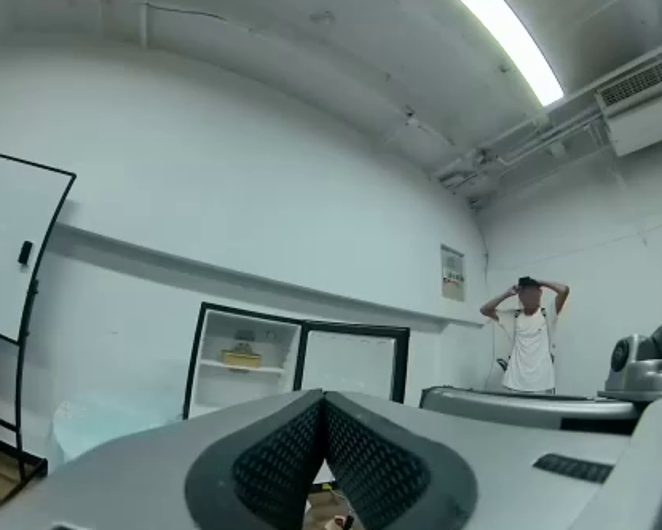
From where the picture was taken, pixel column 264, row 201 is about 152.6 cm away.
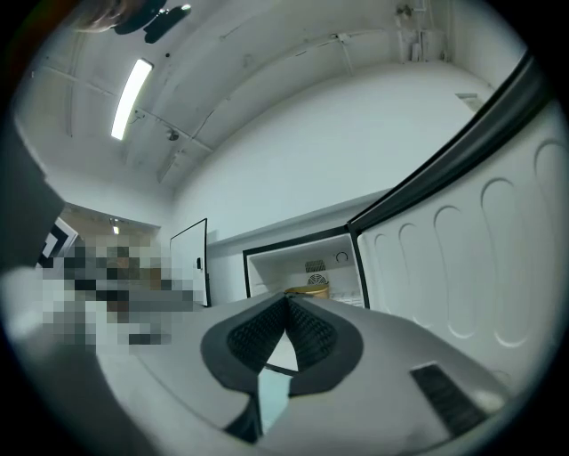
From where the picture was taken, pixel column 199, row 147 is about 186.9 cm away.
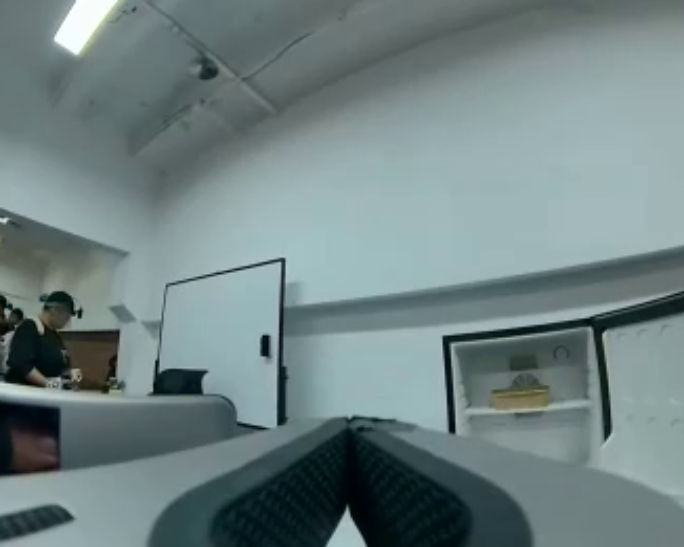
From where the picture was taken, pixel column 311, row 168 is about 198.0 cm away.
